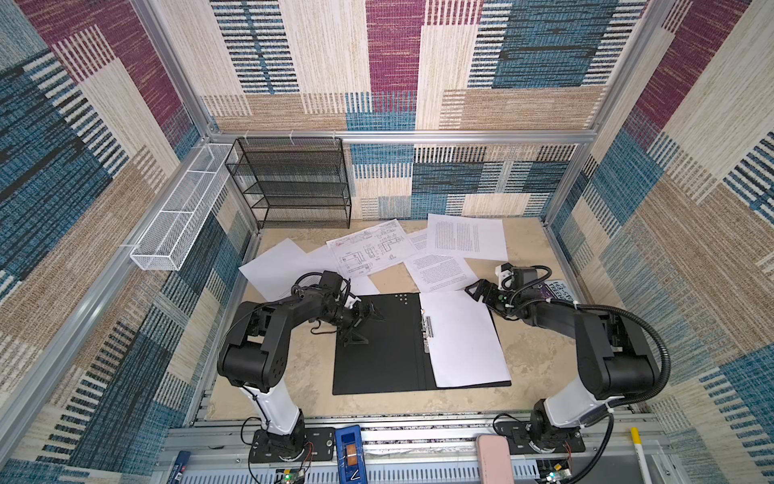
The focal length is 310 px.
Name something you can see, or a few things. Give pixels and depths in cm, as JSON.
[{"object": "black wire mesh shelf", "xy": [287, 182], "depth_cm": 112.8}]
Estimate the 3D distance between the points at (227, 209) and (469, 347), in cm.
93.5
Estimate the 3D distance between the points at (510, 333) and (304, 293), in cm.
62.9
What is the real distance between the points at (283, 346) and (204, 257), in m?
0.597
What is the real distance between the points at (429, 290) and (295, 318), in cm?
54.1
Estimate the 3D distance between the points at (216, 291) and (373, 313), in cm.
55.0
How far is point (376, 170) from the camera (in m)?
1.097
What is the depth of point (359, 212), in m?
1.241
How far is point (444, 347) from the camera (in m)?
0.893
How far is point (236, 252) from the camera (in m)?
1.137
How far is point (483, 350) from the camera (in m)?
0.896
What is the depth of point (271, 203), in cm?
116.2
